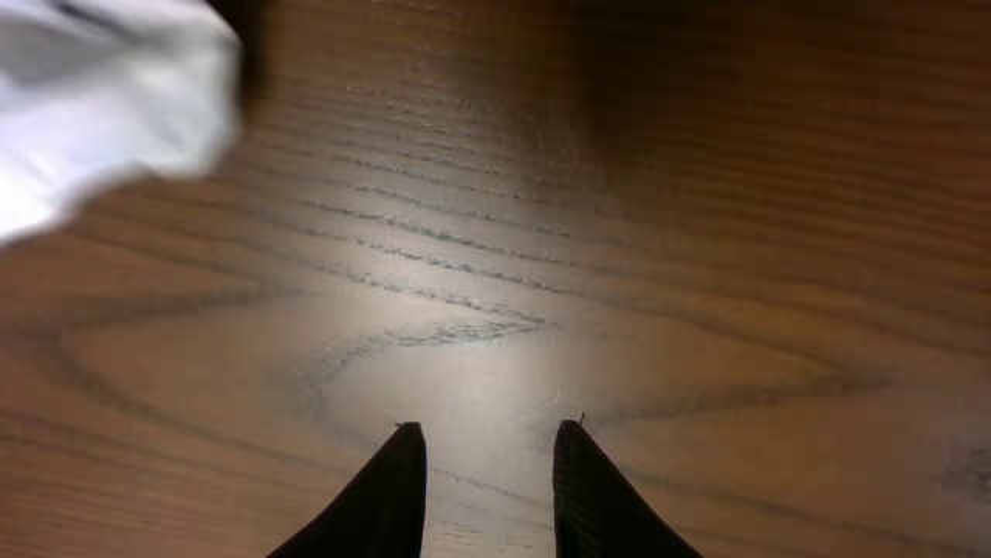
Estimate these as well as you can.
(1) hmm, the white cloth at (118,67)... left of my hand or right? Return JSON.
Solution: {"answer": "left"}
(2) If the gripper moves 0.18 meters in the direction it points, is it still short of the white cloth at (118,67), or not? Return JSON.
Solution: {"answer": false}
